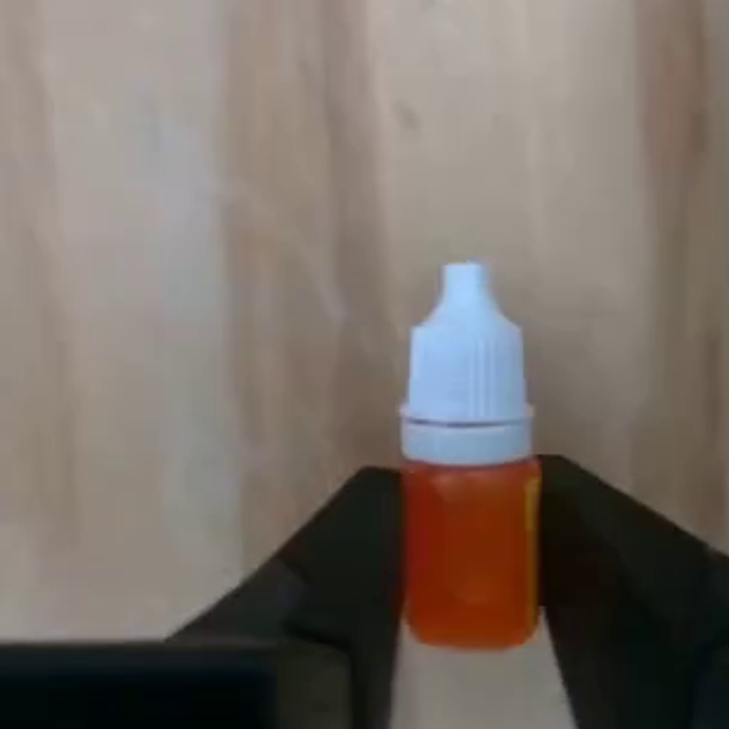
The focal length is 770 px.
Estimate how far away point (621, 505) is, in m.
0.087
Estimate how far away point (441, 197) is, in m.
0.108
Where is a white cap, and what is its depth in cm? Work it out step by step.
Pixel: (467, 413)
Opposite edges: (466, 263), (466, 465)
Span in pixels = 465 - 263 = 202 px
True span ≈ 2.6 cm
Depth = focal length · true span / span in pixels = 770 · 2.6 / 202 = 9.9 cm
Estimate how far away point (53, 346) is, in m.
0.109
